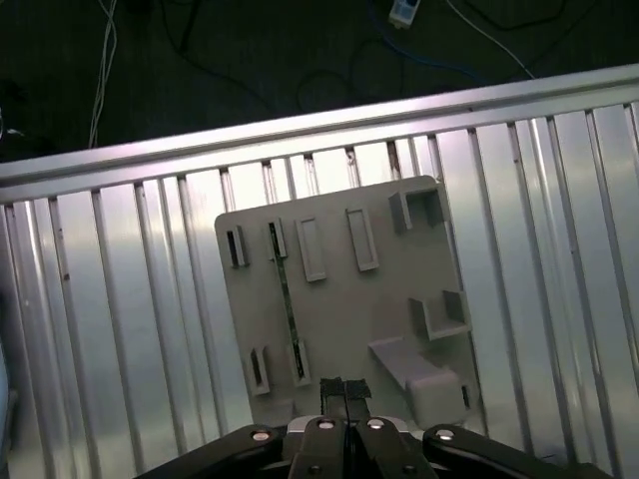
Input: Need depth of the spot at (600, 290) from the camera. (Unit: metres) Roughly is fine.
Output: around 0.38m
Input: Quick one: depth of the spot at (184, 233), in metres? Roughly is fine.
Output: around 0.36m
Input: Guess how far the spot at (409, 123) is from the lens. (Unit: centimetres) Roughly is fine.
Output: around 38cm
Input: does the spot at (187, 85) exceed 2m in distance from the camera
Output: no
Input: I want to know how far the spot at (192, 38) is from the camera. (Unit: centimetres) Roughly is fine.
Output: around 120cm
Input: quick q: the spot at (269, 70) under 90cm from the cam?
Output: no
